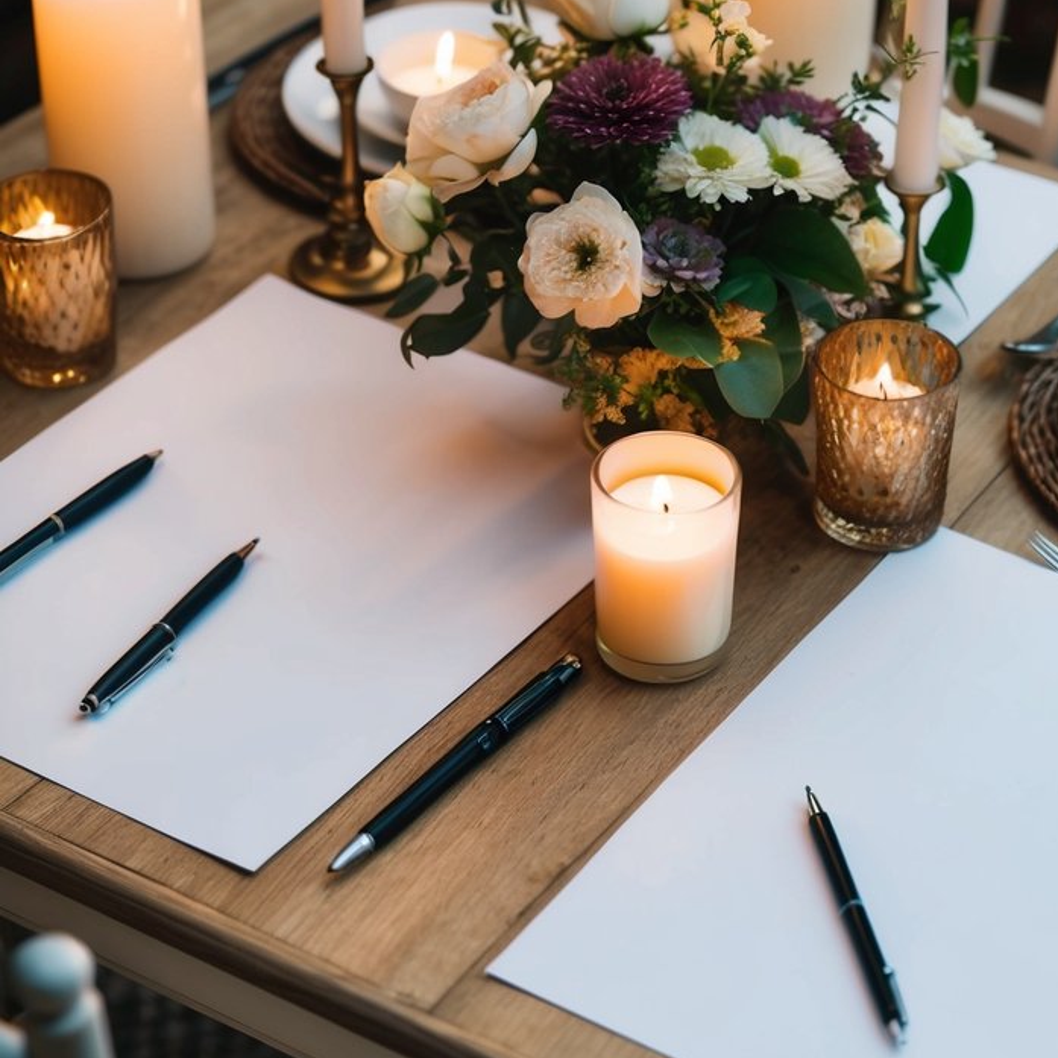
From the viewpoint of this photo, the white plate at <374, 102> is 5.3 ft away.
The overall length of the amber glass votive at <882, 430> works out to 0.3 ft.
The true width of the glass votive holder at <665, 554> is 0.2 ft.
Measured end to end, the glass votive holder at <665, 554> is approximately 0.3 ft.
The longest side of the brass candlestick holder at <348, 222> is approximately 0.4 ft.
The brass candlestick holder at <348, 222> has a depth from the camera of 5.1 ft.
